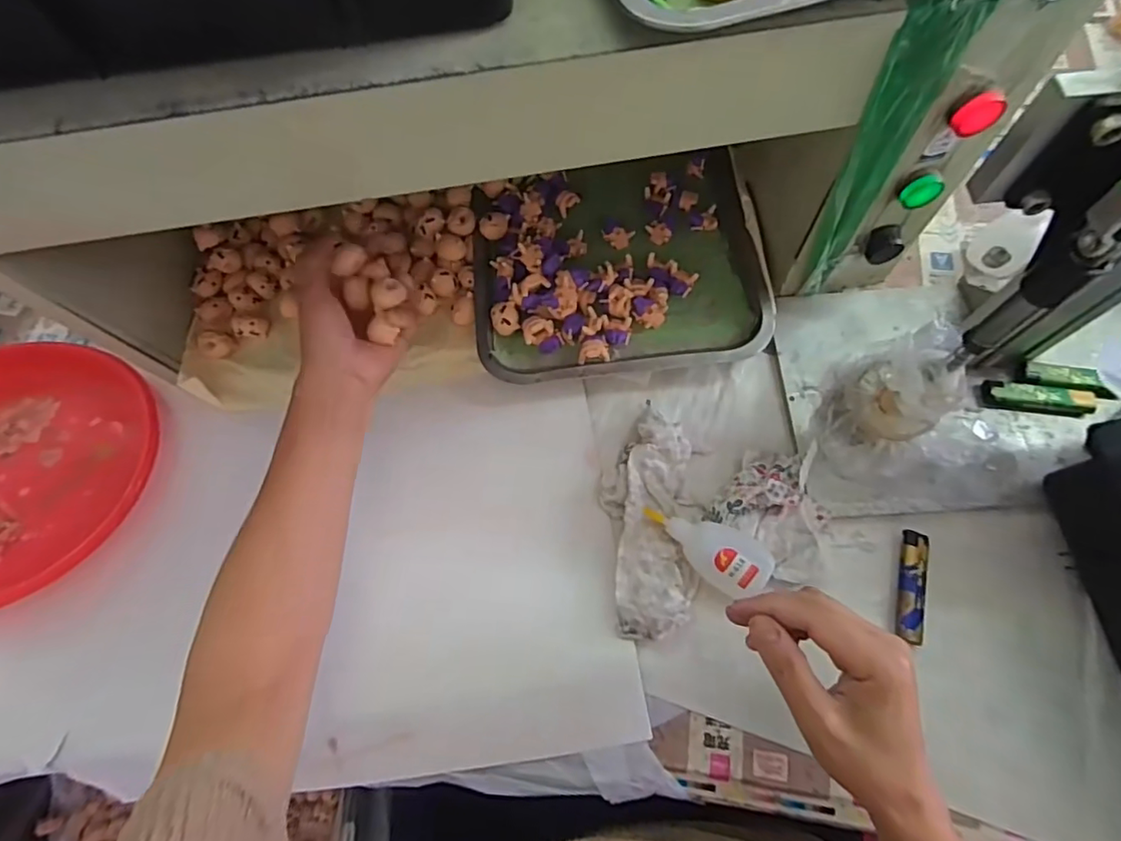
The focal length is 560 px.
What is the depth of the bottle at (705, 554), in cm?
42.7
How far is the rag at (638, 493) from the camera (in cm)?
44.6
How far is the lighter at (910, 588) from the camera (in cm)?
42.8
